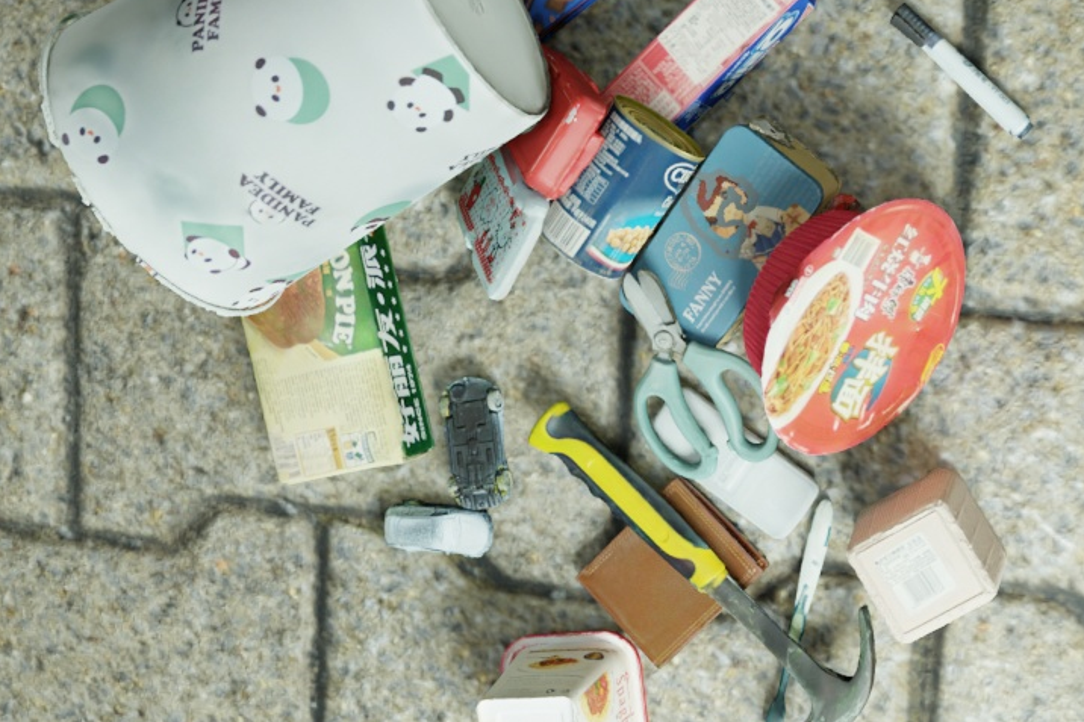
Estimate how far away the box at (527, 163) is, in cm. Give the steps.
Edges: (586, 74), (473, 263)
Physical size ≈ 15.9 cm
Size in pixels = √((586 - 473)² + (263 - 74)²) = 220 px
Focal length ≈ 1390 px
Distance = focal length · physical size / size in pixels = 1390 · 15.9 / 220 = 100.5 cm
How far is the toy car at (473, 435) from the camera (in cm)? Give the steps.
Edges: (470, 375), (481, 510)
Physical size ≈ 10.7 cm
Size in pixels = √((481 - 470)² + (510 - 375)²) = 135 px
Distance = focal length · physical size / size in pixels = 1390 · 10.7 / 135 = 110.2 cm
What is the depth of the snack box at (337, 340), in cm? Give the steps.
Edges: (349, 246), (398, 464)
Physical size ≈ 17.8 cm
Size in pixels = √((398 - 349)² + (464 - 246)²) = 223 px
Distance = focal length · physical size / size in pixels = 1390 · 17.8 / 223 = 111.0 cm
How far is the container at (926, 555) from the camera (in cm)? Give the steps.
Edges: (866, 595), (991, 524)
Physical size ≈ 10.2 cm
Size in pixels = √((991 - 866)² + (595 - 524)²) = 144 px
Distance = focal length · physical size / size in pixels = 1390 · 10.2 / 144 = 98.5 cm
